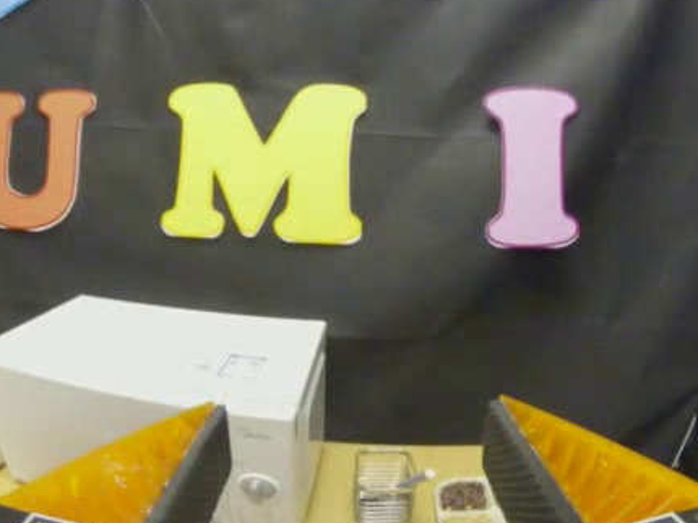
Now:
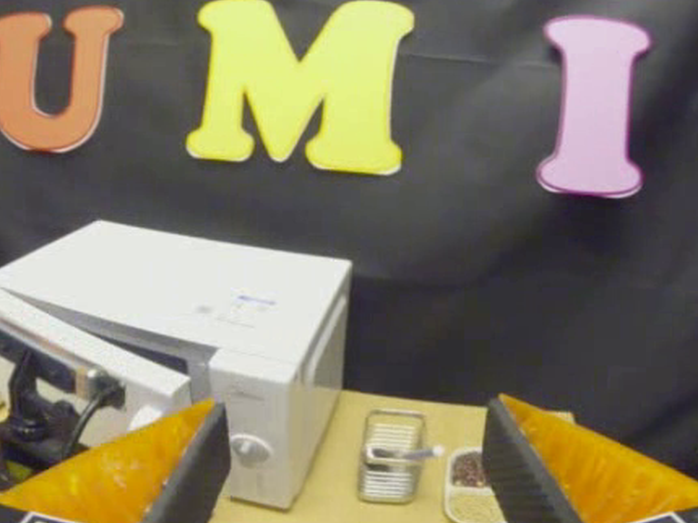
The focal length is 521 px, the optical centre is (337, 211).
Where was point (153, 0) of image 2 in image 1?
[124, 84]
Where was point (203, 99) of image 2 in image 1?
[176, 180]
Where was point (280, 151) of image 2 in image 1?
[249, 227]
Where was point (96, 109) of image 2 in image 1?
[72, 189]
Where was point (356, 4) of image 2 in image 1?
[314, 87]
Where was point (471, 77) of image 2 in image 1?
[421, 150]
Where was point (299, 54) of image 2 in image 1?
[264, 136]
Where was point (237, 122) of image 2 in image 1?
[209, 201]
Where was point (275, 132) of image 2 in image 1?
[244, 209]
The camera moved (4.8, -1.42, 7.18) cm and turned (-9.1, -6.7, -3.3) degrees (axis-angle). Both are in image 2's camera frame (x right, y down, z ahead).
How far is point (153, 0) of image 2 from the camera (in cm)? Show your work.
In image 1: (124, 84)
Lens distortion: too large to triangulate
Estimated depth ≈ 79.4 cm
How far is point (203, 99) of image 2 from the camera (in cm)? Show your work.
In image 1: (176, 180)
Lens distortion: too large to triangulate
Estimated depth ≈ 83.5 cm
